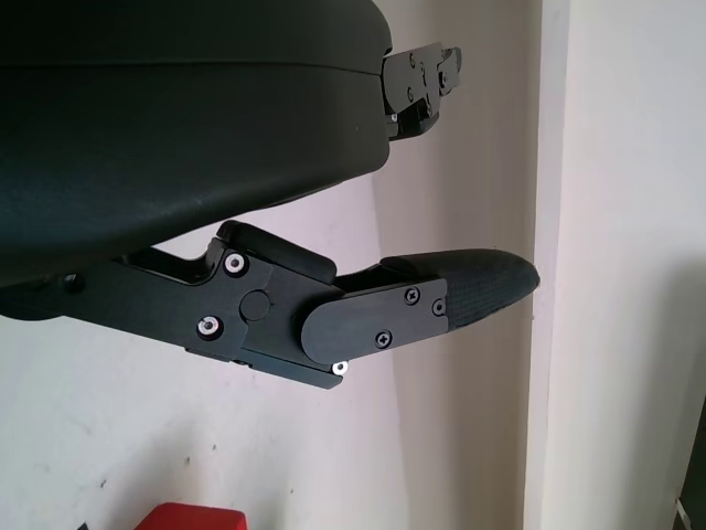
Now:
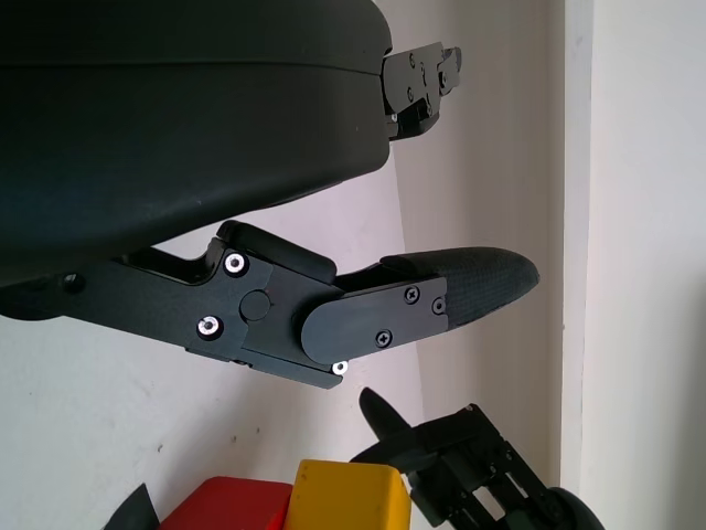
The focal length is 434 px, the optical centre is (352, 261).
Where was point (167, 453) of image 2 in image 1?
[111, 488]
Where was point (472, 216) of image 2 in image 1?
[450, 219]
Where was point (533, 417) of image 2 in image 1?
[502, 418]
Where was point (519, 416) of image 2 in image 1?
[488, 416]
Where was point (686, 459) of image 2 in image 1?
[646, 459]
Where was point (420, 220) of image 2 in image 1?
[397, 220]
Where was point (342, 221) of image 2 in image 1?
[312, 228]
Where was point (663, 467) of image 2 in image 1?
[624, 466]
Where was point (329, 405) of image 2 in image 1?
[293, 416]
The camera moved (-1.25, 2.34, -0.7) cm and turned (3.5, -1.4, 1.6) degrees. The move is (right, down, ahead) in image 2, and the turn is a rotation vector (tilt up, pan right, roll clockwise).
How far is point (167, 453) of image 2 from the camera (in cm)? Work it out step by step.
Same point in image 1: (111, 488)
Lens distortion: small
With the camera's turn undone = (111, 488) rotated by (-3.5, 1.4, -1.6) degrees = (123, 526)
Shift in y = 526 - 453 = 73 px
Pixels from centre = 526 - 261 = 265 px
Depth = (focal length × move down - pixels from centre × move ahead) / shift = (434 × 2.34 - 265 × (-0.7)) / 73 = (1015.56 - (-185.5)) / 73 = 1201.06 / 73 = 16.5 cm
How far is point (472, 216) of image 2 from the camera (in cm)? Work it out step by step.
Same point in image 1: (450, 219)
Lens distortion: small
With the camera's turn undone = (450, 219) rotated by (-3.5, 1.4, -1.6) degrees = (460, 243)
Shift in y = 243 - 216 = 27 px
Pixels from centre = 243 - 261 = -18 px
Depth = (focal length × move down - pixels from centre × move ahead) / shift = (434 × 2.34 - (-18) × (-0.7)) / 27 = (1015.56 - 12.6) / 27 = 1002.96 / 27 = 37.1 cm
